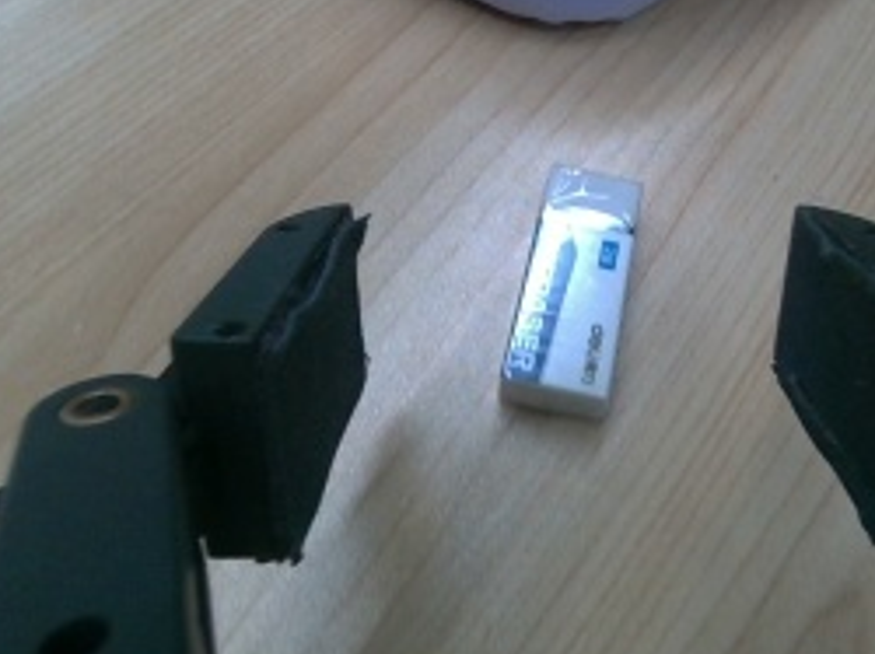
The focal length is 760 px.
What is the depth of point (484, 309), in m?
0.138
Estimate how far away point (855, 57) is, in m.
0.171
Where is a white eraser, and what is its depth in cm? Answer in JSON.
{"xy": [568, 313], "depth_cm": 12.5}
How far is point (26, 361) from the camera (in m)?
0.130
